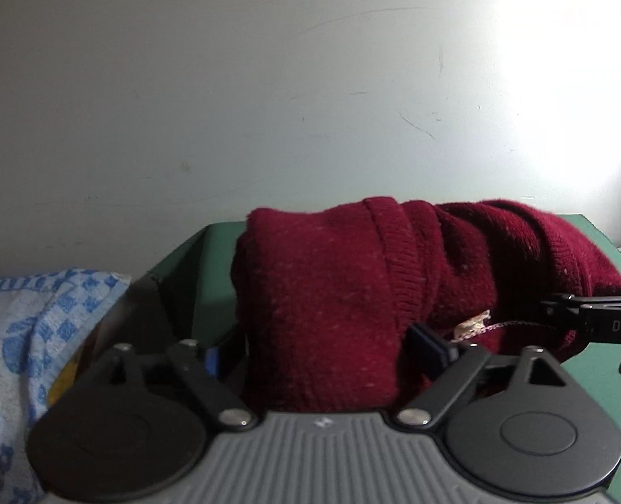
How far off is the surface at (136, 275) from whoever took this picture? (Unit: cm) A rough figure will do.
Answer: It's 40 centimetres away.
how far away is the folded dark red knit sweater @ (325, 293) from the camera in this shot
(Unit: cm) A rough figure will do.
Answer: 11 centimetres from the camera.
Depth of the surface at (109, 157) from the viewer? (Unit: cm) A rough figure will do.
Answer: Maybe 29 centimetres.
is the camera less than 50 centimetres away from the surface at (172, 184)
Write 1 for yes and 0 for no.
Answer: 1
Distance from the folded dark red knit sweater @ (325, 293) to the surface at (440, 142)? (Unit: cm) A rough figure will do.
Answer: The distance is about 34 centimetres.
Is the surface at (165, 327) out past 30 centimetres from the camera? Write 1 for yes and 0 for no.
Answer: 1
